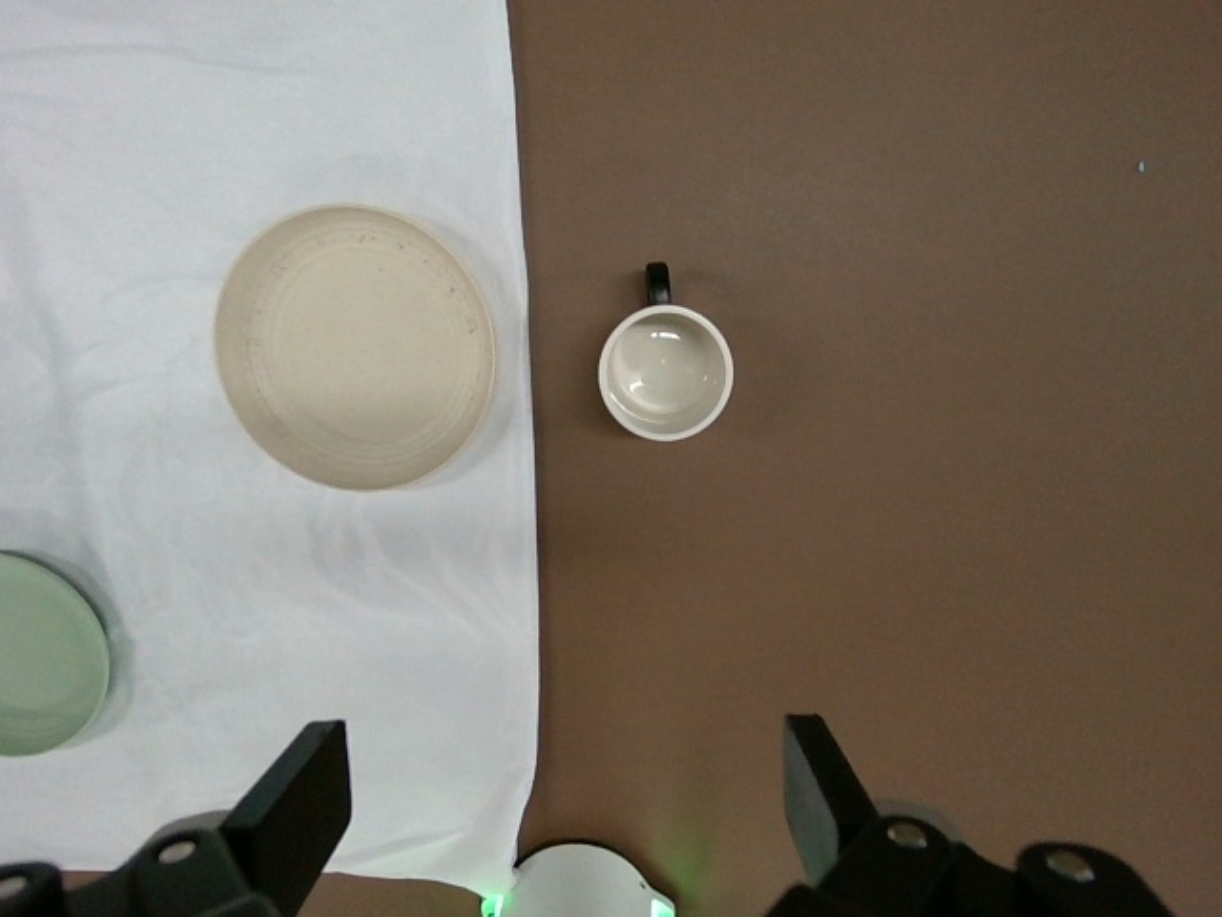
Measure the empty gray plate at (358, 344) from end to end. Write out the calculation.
Physical size: about 22.5 cm
Edge pixels: (355, 207), (355, 490)
Size in the image = 490 - 207 = 283 px
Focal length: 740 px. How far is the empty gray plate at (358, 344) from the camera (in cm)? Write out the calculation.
Depth = focal length * physical size / size in the image = 740 * 22.5 / 283 = 58.8 cm
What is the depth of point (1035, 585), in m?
0.63
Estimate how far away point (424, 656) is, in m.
0.66
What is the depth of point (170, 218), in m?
0.59
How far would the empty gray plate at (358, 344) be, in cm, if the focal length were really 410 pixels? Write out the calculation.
Depth = focal length * physical size / size in the image = 410 * 22.5 / 283 = 32.6 cm
